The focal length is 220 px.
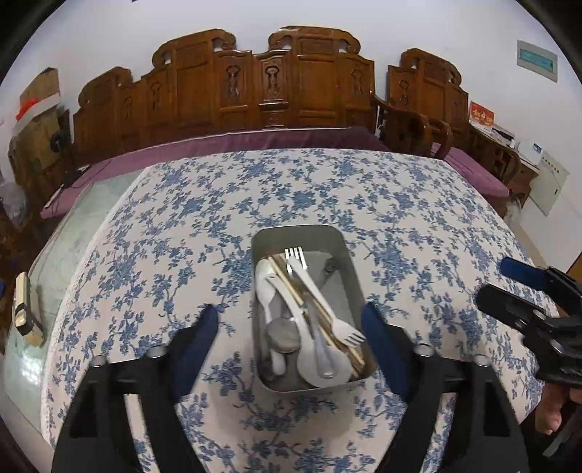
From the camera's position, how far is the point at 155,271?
0.316 m

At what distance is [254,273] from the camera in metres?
0.275

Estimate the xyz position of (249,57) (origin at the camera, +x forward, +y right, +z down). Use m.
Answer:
(0.889, -0.229, -1.050)

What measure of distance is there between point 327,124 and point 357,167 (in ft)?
2.475

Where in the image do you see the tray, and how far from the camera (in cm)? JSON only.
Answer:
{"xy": [349, 262], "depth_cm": 27.7}

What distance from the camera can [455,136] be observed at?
1116 millimetres

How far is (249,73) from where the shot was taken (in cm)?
94.5

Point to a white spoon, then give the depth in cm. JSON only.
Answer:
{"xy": [267, 287], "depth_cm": 28.9}

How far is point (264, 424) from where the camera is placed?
7.10 inches

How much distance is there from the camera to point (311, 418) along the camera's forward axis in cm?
18.5

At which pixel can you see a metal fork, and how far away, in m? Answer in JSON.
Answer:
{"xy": [295, 254], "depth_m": 0.313}

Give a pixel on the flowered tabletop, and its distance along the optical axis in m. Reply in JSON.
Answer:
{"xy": [181, 237], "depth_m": 0.368}

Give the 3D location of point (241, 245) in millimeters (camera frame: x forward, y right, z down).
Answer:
(356, -79, -3)

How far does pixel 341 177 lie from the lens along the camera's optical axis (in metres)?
0.510

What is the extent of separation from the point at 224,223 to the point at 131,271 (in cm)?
19.4

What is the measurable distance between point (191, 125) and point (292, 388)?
4.403 ft

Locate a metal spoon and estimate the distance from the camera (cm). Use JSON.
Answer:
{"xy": [322, 349], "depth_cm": 23.2}

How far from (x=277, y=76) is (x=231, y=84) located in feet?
0.839

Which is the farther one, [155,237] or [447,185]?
[447,185]

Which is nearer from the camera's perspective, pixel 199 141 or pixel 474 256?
pixel 474 256

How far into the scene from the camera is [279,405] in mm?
196

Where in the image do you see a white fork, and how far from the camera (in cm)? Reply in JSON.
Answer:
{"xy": [327, 312], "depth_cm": 26.3}

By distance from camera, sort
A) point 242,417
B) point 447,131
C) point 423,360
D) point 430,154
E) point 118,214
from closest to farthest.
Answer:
1. point 423,360
2. point 242,417
3. point 118,214
4. point 447,131
5. point 430,154
